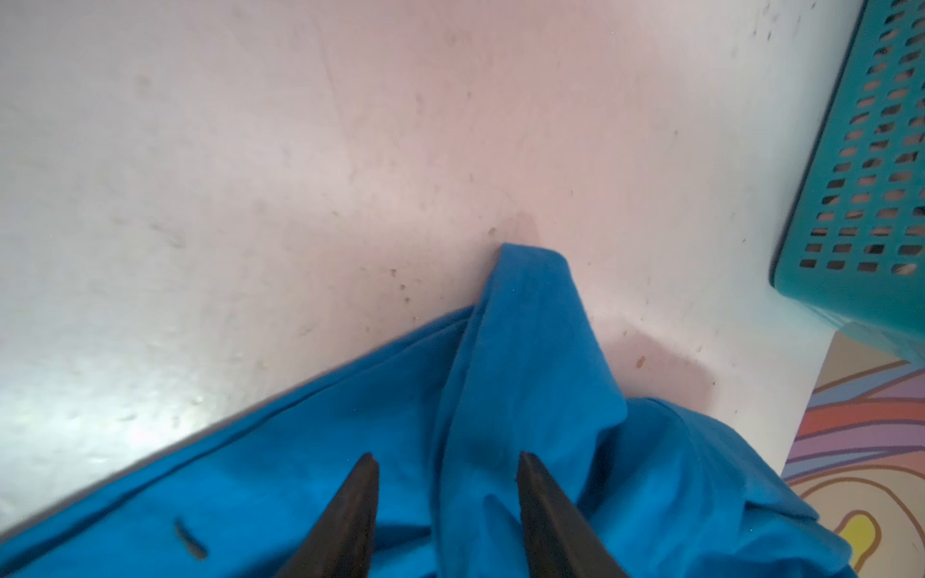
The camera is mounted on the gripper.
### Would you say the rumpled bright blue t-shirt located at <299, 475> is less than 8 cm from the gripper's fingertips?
yes

